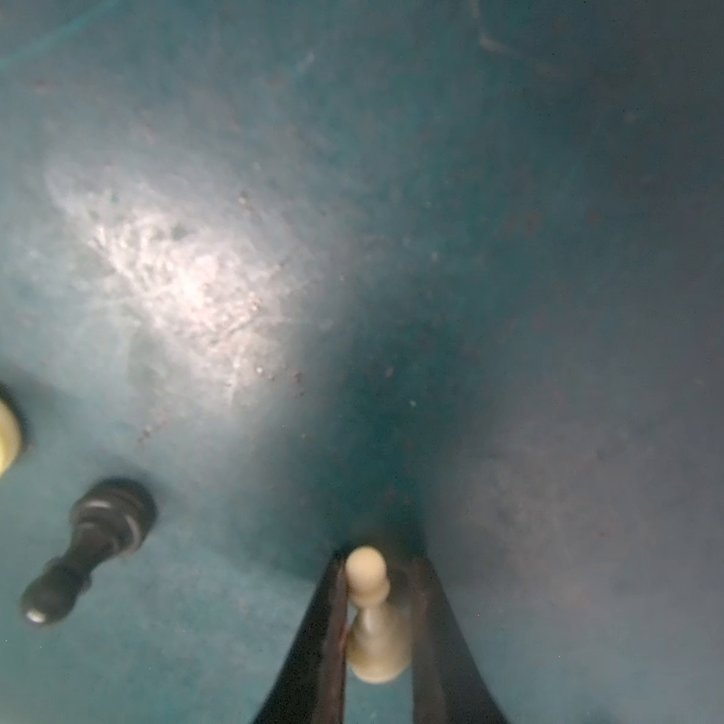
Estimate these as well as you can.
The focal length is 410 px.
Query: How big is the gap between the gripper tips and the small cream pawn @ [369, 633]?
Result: 1.0 cm
